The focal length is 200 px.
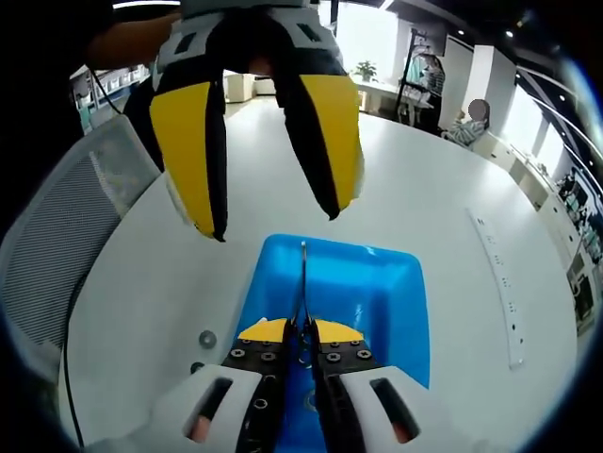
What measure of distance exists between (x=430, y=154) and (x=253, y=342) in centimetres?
55.3

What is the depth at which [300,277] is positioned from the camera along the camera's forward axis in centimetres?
17.2

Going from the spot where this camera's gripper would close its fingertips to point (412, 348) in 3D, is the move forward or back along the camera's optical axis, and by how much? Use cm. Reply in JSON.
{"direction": "back", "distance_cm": 1.9}

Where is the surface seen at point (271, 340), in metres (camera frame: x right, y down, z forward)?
(-0.014, 0.050, 0.081)

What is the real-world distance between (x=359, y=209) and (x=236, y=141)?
0.969 feet

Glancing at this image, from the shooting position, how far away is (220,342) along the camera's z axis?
13.6 centimetres

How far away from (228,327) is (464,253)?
0.986ft

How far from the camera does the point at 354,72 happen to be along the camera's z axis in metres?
2.08

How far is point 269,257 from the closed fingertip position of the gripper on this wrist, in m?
0.05

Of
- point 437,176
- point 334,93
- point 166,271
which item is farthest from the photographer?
point 437,176

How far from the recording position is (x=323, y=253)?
0.15 metres

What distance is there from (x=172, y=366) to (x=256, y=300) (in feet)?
0.35

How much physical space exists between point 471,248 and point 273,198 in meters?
0.30

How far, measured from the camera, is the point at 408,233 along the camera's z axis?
0.748ft

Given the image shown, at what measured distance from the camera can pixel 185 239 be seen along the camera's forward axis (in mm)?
202

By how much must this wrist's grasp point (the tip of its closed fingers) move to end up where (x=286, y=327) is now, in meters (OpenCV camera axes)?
(-0.012, -0.010, -0.027)

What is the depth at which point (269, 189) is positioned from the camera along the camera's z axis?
0.878ft

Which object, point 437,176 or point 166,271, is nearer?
point 166,271

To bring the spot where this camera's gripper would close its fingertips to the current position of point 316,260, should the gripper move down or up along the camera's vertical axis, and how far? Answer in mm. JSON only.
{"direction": "up", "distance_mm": 39}

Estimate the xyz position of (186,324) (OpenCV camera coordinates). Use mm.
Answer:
(-103, 83, 141)

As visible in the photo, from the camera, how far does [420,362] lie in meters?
0.09

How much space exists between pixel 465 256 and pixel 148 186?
0.53 metres

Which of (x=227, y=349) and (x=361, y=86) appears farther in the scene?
(x=361, y=86)

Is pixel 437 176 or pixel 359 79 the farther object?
pixel 359 79

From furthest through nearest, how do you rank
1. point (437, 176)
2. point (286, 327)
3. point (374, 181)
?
1. point (437, 176)
2. point (374, 181)
3. point (286, 327)

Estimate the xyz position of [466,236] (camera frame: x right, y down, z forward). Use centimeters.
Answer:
(25.4, 0.9, 23.2)

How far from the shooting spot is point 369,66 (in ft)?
6.53
